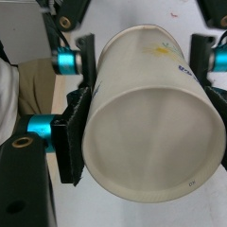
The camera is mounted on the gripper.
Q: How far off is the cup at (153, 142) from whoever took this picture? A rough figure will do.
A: Approximately 0.08 m.
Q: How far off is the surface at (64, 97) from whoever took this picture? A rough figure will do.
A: Approximately 0.24 m.
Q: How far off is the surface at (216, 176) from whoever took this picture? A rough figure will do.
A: Approximately 0.19 m.
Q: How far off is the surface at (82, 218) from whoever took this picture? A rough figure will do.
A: Approximately 0.18 m.
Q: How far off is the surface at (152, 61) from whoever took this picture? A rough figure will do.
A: Approximately 0.08 m.
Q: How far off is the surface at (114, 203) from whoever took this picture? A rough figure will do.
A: Approximately 0.18 m.
